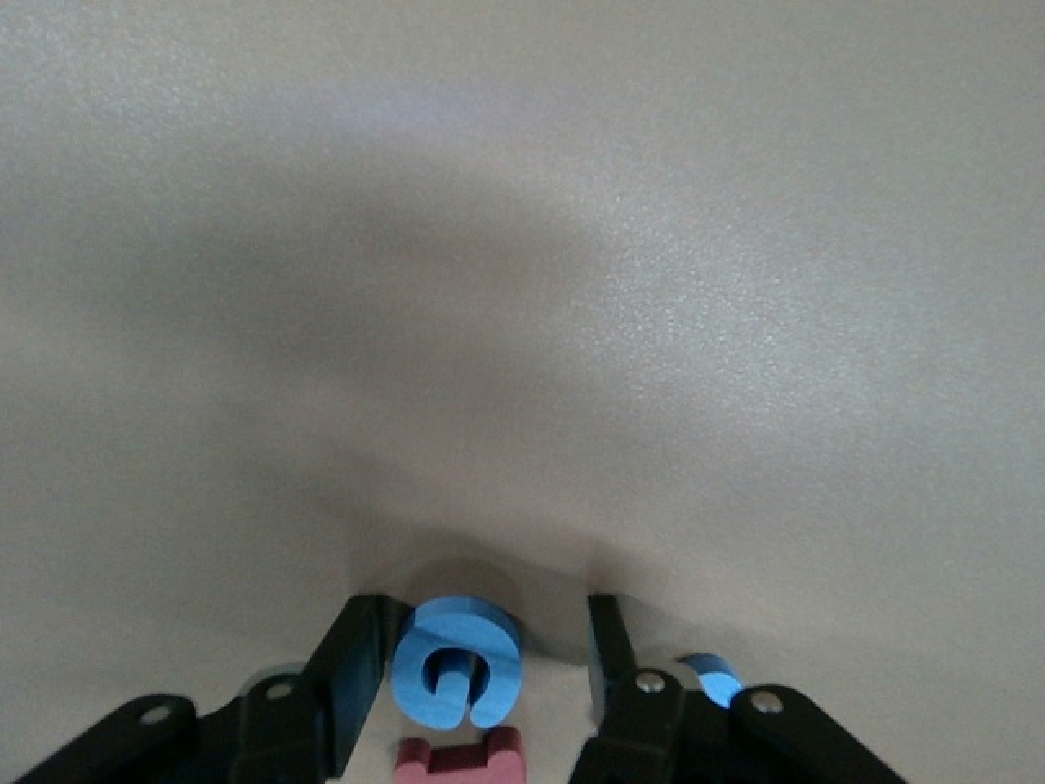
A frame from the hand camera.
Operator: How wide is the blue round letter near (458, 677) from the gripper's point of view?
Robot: 1.2 inches
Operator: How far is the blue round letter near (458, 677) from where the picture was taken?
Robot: 5.9 inches
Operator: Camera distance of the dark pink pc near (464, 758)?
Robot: 6.2 inches
